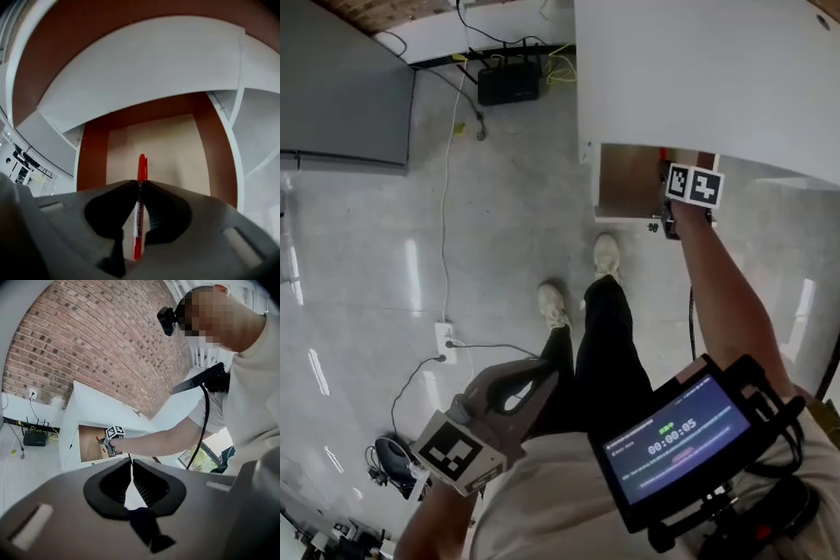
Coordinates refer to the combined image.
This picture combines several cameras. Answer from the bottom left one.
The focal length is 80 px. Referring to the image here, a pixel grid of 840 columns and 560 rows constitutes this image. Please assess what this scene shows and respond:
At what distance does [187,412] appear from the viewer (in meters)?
1.844

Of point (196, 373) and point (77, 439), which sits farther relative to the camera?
point (196, 373)

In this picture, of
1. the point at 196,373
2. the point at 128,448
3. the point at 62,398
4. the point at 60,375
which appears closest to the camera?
the point at 128,448

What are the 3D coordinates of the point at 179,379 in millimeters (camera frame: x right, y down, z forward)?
(968, -985, 1814)

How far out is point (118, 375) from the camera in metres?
0.929

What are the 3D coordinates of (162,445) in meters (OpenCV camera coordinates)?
(0.086, 0.097, 0.300)

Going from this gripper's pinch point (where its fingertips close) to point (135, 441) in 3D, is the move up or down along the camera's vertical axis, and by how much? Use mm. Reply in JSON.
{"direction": "down", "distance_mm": 46}

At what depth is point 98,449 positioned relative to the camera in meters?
0.584

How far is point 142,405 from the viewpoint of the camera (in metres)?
1.630

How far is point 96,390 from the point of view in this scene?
0.844 m

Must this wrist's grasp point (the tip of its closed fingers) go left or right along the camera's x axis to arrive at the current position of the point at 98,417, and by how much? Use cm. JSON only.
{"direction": "left", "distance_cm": 25.5}

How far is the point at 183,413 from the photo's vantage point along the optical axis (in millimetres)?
1881

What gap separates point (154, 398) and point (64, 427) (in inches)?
62.37

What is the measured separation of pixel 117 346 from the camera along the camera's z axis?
0.683 metres

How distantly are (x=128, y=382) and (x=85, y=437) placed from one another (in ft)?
2.931

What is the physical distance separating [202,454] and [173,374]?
2.197m

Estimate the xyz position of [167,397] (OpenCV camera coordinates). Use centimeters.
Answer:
(72.9, -56.6, 204.7)

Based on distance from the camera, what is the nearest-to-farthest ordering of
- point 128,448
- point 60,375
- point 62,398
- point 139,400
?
point 128,448, point 60,375, point 62,398, point 139,400

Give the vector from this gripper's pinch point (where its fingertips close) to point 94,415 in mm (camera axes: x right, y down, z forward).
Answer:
(-275, -83, 345)

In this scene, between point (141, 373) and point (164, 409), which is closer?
point (141, 373)

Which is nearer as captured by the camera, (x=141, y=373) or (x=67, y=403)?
(x=67, y=403)

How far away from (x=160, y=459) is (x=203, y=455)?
1.235 meters

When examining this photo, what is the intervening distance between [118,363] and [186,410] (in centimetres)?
175.6

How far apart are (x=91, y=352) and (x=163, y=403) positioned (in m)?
1.877

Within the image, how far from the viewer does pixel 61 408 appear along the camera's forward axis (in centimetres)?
70.9

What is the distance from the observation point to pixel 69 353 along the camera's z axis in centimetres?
45.5

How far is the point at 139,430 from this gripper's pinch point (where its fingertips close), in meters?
0.718
